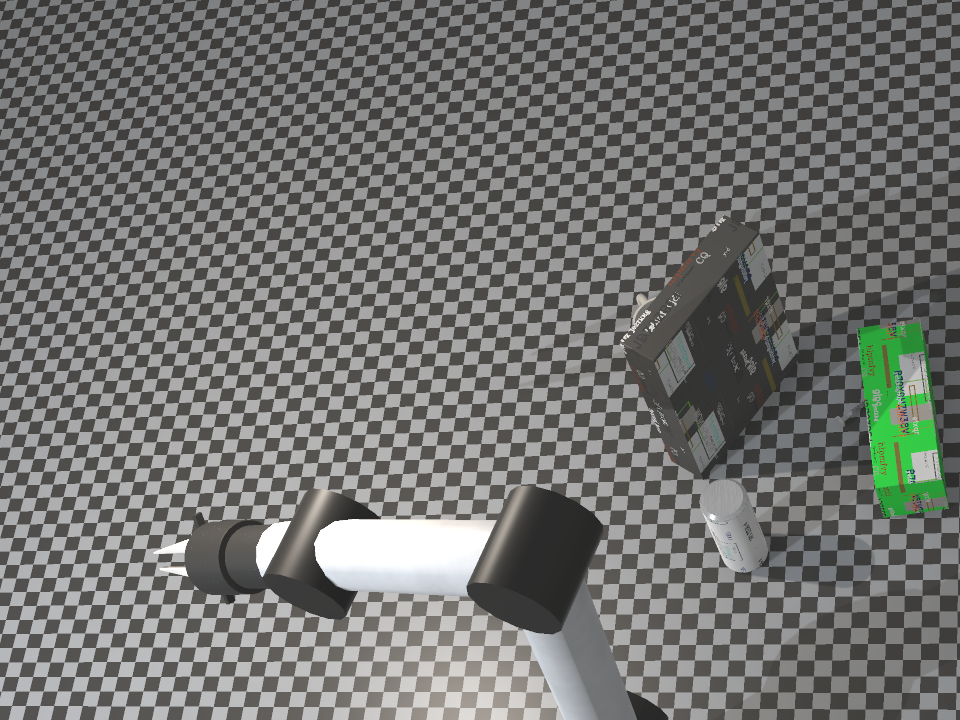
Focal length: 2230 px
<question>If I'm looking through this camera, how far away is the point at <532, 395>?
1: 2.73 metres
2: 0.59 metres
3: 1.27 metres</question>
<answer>1: 2.73 metres</answer>
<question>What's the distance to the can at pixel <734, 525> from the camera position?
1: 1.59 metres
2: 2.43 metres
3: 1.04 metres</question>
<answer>2: 2.43 metres</answer>
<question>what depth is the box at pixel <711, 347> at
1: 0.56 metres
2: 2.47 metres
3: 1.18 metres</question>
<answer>2: 2.47 metres</answer>
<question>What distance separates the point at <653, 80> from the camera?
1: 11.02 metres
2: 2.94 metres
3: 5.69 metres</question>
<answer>2: 2.94 metres</answer>
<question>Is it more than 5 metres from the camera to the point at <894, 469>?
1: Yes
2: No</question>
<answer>2: No</answer>
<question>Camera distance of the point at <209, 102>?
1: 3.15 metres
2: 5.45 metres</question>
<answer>1: 3.15 metres</answer>
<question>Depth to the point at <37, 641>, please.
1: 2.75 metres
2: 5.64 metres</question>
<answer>1: 2.75 metres</answer>
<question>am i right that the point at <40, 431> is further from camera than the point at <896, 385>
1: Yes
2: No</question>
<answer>1: Yes</answer>
